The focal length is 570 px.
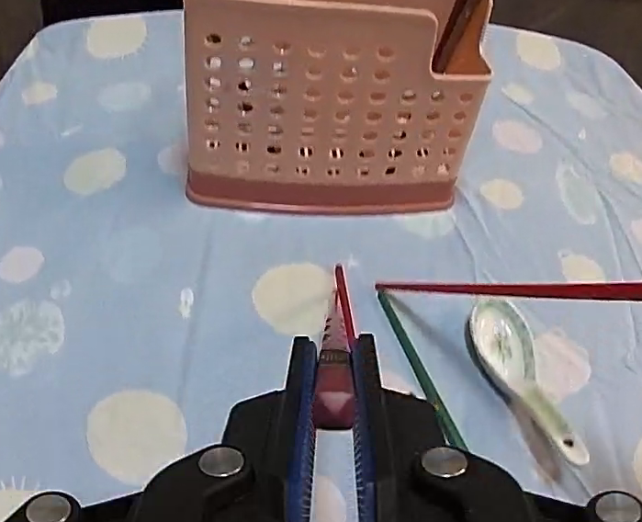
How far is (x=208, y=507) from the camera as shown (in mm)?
72

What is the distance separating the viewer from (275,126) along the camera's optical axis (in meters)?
0.331

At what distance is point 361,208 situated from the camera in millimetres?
376

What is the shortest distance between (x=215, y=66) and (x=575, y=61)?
1.548 ft

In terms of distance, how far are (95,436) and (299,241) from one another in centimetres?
17.3

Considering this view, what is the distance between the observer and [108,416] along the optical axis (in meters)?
0.260

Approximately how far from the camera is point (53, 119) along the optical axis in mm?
411

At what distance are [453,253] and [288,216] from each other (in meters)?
0.110

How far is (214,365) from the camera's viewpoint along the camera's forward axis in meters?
0.289

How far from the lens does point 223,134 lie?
33.1 cm

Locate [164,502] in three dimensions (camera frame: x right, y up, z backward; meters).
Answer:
(-0.021, -0.033, -0.070)

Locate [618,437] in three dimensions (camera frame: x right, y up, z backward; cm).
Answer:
(16.6, -10.3, -27.7)

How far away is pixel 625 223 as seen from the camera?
401 millimetres

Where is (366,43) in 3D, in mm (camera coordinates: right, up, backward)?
(24, 116, -287)

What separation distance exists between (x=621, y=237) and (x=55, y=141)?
44.0 centimetres

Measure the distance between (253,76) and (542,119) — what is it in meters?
0.309

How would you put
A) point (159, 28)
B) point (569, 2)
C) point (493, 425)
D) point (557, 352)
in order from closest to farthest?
point (493, 425), point (557, 352), point (159, 28), point (569, 2)

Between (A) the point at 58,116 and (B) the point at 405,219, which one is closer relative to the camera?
(B) the point at 405,219

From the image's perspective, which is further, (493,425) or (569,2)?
(569,2)

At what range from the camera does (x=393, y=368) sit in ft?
0.987

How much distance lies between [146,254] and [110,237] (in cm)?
2.8

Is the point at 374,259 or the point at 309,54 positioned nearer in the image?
the point at 309,54

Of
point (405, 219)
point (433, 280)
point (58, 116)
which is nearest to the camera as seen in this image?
point (433, 280)
